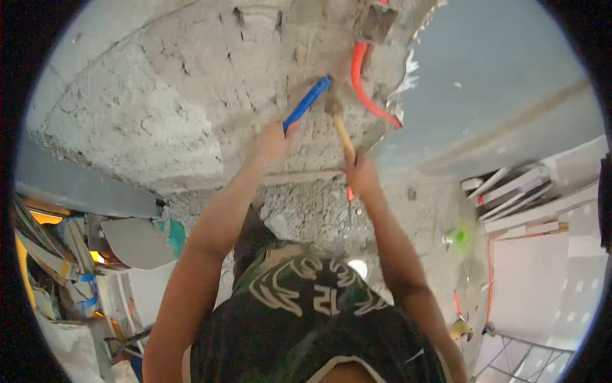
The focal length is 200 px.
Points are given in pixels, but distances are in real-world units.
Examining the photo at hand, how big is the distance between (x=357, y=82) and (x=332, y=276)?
15.92 inches

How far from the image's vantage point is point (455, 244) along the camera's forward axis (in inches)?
66.13

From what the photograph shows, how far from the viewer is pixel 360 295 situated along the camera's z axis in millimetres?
299

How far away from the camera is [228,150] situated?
2.626ft

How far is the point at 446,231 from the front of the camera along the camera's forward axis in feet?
5.58

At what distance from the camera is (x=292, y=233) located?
137.2cm

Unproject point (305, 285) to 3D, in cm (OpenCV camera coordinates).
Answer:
(-1.6, 12.4, 27.6)

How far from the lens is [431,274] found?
1642mm

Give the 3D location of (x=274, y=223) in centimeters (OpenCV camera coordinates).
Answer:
(-28.8, 14.4, 133.2)

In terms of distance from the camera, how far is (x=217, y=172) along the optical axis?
3.415 feet

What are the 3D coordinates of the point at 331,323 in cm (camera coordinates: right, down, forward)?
(2.0, 16.0, 22.4)

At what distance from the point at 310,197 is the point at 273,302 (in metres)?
1.17

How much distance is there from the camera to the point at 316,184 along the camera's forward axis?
1.39 metres

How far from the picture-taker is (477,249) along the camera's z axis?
1.66 metres
